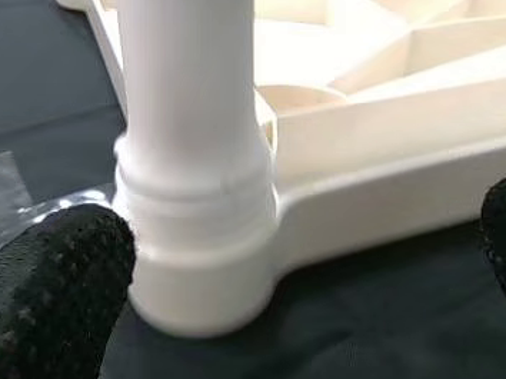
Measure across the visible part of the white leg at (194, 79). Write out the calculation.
Actual size ≈ 3.1 cm
Edge pixels: (126, 84), (252, 75)
Apparent size = √((252 − 126)² + (84 − 75)²) = 126 px
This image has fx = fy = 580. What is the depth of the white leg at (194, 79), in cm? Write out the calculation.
Depth = focal length × actual size / apparent size = 580 × 3.1 / 126 = 14.3 cm
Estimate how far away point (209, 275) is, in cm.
16.2
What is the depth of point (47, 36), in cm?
38.2
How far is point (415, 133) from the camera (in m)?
0.183
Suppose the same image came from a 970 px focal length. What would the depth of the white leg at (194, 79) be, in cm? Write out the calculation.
Depth = focal length × actual size / apparent size = 970 × 3.1 / 126 = 23.9 cm
